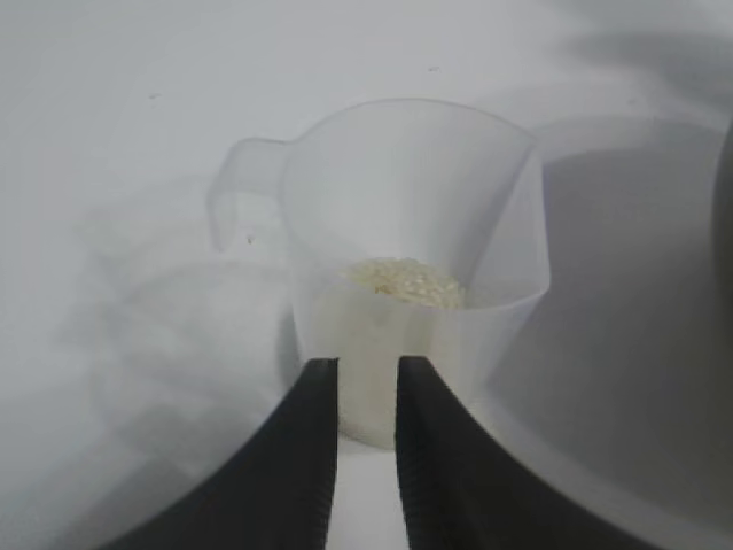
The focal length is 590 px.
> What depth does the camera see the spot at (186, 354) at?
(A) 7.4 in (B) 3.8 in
(A) 7.4 in
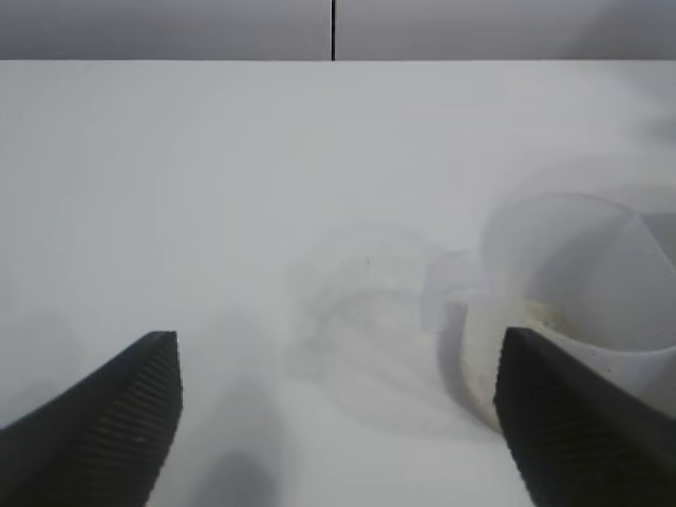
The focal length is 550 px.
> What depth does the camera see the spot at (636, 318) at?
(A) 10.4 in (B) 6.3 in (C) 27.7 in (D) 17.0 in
(A) 10.4 in
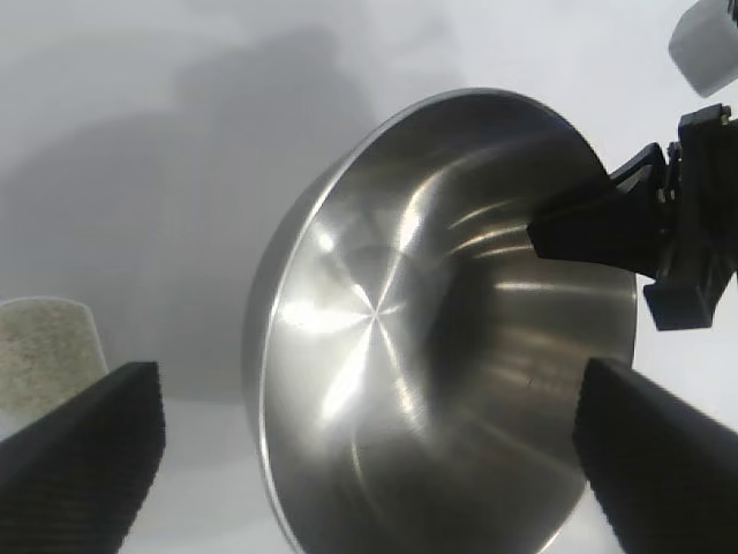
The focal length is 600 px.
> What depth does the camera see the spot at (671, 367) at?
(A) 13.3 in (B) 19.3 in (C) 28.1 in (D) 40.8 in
(B) 19.3 in
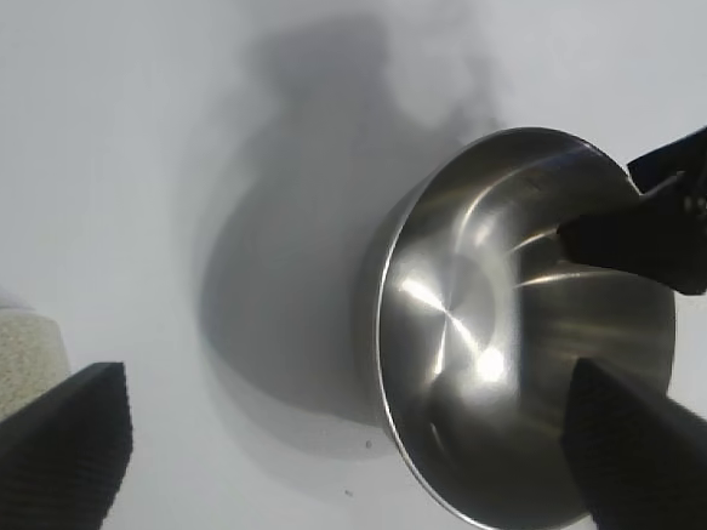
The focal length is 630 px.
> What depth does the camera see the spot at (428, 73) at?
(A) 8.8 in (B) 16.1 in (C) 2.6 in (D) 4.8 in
(B) 16.1 in
